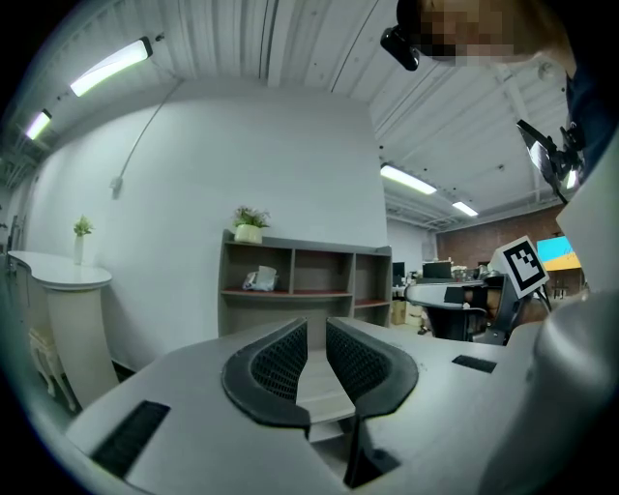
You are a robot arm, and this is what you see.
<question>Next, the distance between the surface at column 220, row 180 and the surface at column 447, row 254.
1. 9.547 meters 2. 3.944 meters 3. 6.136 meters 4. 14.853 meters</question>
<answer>3. 6.136 meters</answer>
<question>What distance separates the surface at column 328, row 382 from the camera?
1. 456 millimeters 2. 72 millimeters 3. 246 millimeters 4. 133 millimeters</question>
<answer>1. 456 millimeters</answer>
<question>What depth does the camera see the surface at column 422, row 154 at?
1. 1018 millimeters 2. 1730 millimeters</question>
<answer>2. 1730 millimeters</answer>
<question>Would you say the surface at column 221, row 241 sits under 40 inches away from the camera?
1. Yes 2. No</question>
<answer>1. Yes</answer>
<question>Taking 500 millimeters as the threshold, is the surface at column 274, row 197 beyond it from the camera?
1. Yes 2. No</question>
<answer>1. Yes</answer>
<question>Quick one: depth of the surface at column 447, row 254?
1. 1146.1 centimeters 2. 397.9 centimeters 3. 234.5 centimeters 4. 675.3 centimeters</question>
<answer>2. 397.9 centimeters</answer>
